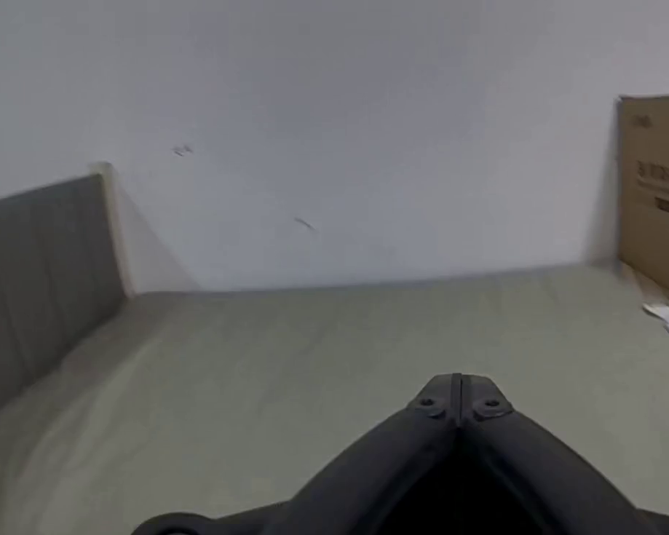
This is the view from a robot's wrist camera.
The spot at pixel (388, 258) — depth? Along the camera's viewing axis, the spot at pixel (388, 258) is 1142 mm out.
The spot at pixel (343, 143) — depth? Along the camera's viewing axis, the spot at pixel (343, 143) is 1056 mm out.
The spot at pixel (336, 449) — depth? Along the camera's viewing axis, the spot at pixel (336, 449) is 558 mm out.
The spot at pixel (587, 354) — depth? Along the camera's viewing axis, the spot at pixel (587, 354) is 644 mm out.
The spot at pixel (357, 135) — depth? Along the camera's viewing axis, the spot at pixel (357, 135) is 1045 mm out.
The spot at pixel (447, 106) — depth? Along the camera's viewing axis, the spot at pixel (447, 106) is 990 mm out.
